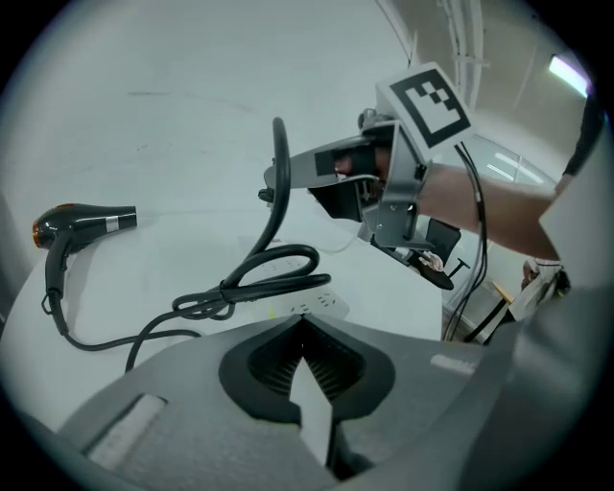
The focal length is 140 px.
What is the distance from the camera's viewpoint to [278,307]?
175mm

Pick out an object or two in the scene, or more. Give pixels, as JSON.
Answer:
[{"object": "cable", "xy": [225, 291]}, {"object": "power strip", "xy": [314, 304]}]

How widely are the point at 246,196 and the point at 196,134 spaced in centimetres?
23.5

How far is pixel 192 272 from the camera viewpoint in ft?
0.62

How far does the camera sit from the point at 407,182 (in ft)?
0.30

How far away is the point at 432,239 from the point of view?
1.50 metres

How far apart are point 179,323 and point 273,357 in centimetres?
13.8

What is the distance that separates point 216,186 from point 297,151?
31.1 cm

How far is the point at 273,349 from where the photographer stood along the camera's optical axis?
0.228 feet

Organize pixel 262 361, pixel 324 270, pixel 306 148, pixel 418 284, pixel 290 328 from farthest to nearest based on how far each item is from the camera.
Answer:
pixel 306 148 → pixel 418 284 → pixel 324 270 → pixel 290 328 → pixel 262 361

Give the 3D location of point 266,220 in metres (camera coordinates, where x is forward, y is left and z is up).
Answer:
(0.441, 0.122, 0.075)

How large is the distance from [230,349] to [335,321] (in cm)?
6.7

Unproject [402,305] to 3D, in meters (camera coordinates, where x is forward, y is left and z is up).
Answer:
(0.255, -0.201, -0.128)

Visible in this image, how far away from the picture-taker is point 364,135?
0.09 meters

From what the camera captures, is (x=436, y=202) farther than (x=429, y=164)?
Yes

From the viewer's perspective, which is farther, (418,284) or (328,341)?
(418,284)

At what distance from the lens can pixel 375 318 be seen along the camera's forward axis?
0.21m

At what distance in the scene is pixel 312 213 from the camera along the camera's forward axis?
2.209 ft
